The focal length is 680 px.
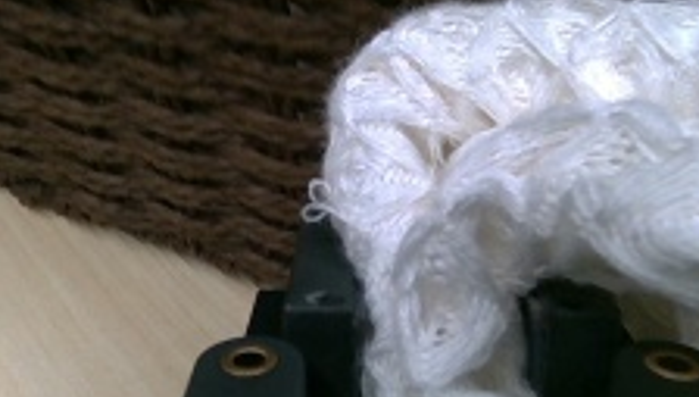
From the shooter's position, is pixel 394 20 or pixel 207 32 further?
pixel 207 32

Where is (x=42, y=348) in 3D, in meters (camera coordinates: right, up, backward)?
(-0.078, -0.038, -0.173)

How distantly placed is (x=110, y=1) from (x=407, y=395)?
3.67 inches

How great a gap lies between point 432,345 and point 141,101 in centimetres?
9.8

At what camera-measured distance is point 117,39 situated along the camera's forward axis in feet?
0.45

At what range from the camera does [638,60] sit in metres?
0.07

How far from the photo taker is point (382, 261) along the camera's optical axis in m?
0.08

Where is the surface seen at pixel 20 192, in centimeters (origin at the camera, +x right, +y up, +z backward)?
(-9.4, 0.2, -19.4)

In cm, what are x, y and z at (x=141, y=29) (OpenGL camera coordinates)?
(-4.0, 3.2, -13.0)

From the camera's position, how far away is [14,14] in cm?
13.9

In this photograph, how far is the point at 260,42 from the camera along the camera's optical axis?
0.401ft

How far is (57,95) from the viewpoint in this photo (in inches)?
6.11

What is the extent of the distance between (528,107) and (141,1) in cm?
8.0

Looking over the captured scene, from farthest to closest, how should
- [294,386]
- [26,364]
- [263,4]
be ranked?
[26,364]
[263,4]
[294,386]

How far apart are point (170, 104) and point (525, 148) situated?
94 mm

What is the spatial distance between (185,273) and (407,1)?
11.9 cm

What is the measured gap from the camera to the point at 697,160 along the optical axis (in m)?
0.07

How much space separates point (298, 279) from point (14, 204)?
151 mm

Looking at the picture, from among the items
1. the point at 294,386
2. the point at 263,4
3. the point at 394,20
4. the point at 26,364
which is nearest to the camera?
the point at 294,386

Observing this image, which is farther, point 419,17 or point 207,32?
point 207,32

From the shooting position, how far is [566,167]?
6.9 cm

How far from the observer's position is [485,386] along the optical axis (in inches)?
2.99

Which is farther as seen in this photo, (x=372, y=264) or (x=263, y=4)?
(x=263, y=4)
